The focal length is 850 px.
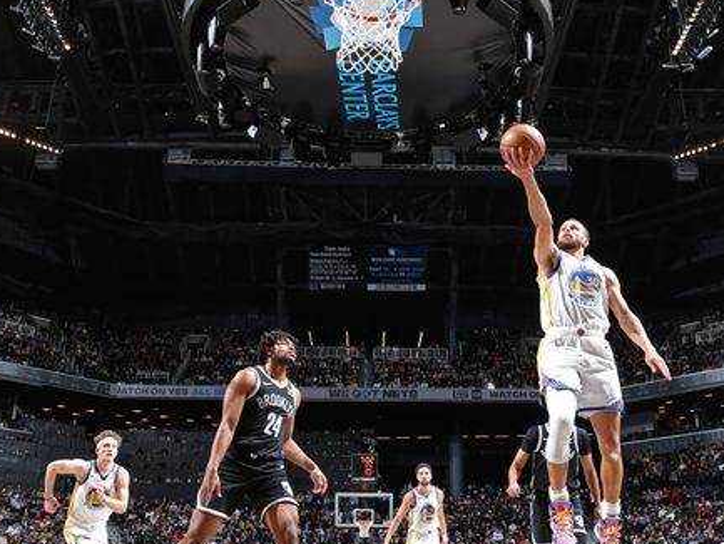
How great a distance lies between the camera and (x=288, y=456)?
631 cm

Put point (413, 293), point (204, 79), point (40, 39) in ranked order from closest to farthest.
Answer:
point (204, 79) → point (40, 39) → point (413, 293)

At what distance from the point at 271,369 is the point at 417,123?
25.6 feet

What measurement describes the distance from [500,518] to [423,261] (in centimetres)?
1000

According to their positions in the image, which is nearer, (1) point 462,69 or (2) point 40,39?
(1) point 462,69

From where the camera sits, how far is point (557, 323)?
5790 mm

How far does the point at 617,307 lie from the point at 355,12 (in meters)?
6.26

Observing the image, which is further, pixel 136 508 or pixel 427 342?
pixel 427 342

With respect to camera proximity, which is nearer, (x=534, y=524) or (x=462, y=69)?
(x=534, y=524)

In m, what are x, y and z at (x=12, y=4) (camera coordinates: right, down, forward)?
(-9.75, -7.48, 23.83)

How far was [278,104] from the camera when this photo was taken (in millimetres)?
12811

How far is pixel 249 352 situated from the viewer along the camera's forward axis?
3672cm

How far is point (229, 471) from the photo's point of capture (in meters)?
5.89

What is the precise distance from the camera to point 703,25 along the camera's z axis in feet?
63.4

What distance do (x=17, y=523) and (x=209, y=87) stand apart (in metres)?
20.9

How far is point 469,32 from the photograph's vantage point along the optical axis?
38.4 ft

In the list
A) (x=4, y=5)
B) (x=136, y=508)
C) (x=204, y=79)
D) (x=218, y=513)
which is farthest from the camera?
(x=136, y=508)

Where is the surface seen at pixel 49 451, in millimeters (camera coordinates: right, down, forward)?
(-12263, 7017, 33661)

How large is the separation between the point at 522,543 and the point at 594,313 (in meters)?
23.9

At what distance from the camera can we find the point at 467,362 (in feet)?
119

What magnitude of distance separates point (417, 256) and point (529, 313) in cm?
899

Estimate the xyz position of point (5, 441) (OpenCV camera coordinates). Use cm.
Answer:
(-1342, 636, 3236)

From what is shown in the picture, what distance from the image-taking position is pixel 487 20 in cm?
1149
